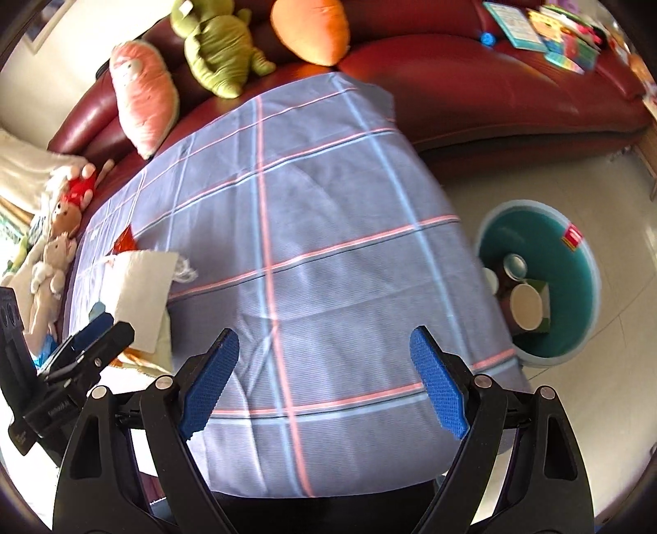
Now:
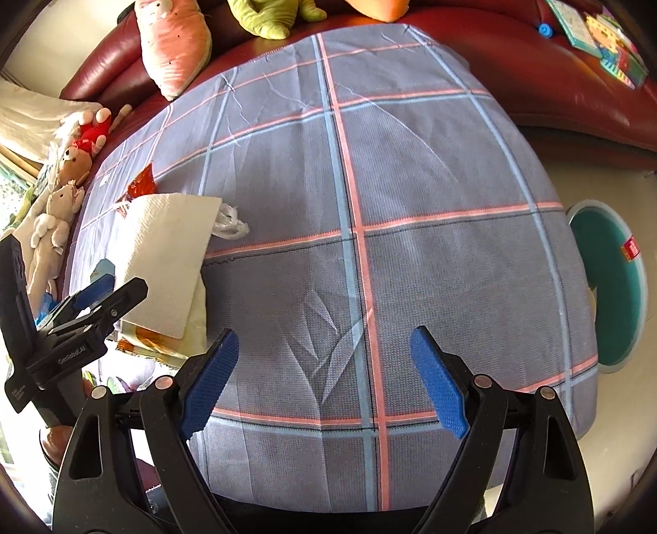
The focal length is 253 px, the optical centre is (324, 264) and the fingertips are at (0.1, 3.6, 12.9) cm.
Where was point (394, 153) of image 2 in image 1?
[297, 203]
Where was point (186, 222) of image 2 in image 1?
[155, 272]
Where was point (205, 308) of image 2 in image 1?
[169, 333]
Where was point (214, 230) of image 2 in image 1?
[173, 277]
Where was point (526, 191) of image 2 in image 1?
[411, 213]
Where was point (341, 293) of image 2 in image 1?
[256, 315]
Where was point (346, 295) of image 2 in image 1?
[259, 316]
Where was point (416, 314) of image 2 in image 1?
[306, 327]
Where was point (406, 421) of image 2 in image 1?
[309, 411]
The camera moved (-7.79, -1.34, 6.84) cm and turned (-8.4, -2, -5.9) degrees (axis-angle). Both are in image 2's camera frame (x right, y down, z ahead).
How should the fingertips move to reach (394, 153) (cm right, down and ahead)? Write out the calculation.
Match in image 1: (297, 203)
Lens distortion: too large to triangulate
Depth by eye: about 21.3 cm
Right of the camera: about 6.5 cm
Down from the camera: about -10.4 cm
From the fingertips = (right, down, depth) - fingertips = (6.5, -10.4, 21.3) - (0.1, 3.6, 12.9) = (6.4, -14.0, 8.4) cm
Would closing now pinch that exact spot? no
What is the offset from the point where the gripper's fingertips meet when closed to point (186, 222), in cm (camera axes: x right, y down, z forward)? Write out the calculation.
Match in image 1: (155, 272)
Lens distortion: too large to triangulate
Depth by eye: about 20.8 cm
Right of the camera: about -12.8 cm
Down from the camera: about -3.9 cm
From the fingertips = (right, down, depth) - fingertips = (-12.8, -3.9, 20.8) - (0.1, 3.6, 12.9) = (-12.9, -7.5, 7.9) cm
Would closing now pinch that exact spot? no
